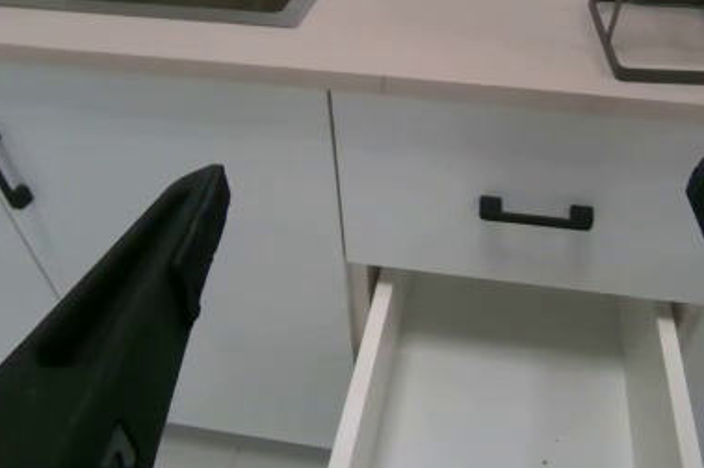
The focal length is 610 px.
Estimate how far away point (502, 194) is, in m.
0.558
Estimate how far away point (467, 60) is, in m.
0.499
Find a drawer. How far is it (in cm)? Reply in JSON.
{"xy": [519, 416], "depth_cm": 71.6}
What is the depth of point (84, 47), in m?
0.508
